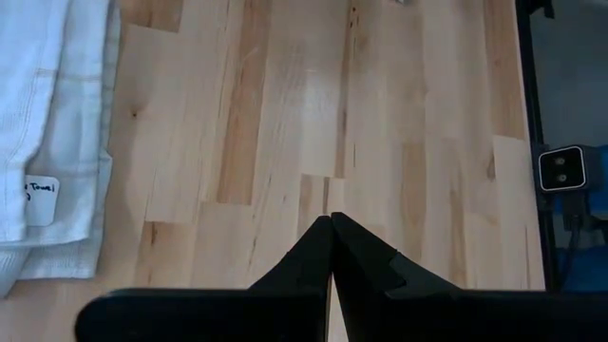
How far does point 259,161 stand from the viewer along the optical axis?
0.28 metres

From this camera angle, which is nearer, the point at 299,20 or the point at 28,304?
the point at 28,304

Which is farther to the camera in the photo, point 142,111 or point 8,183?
point 142,111

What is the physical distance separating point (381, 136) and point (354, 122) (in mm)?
31

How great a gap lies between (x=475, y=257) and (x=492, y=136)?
0.457 feet

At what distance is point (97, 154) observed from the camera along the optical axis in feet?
0.80

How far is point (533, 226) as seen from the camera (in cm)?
33.5

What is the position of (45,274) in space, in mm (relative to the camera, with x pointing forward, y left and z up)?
(226, 194, -74)

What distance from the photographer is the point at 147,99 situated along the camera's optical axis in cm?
27.1

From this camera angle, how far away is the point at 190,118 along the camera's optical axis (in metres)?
0.28

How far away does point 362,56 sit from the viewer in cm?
32.8

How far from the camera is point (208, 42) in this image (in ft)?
0.96

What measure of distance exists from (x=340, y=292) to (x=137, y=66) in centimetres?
27.8

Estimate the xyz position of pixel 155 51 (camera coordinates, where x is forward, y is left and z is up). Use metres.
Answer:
(0.281, 0.139, 0.113)

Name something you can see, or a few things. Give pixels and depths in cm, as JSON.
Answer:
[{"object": "white cloth", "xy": [47, 142], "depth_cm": 22.7}]

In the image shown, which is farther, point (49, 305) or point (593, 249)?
point (593, 249)

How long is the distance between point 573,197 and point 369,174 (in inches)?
8.51

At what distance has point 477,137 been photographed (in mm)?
342
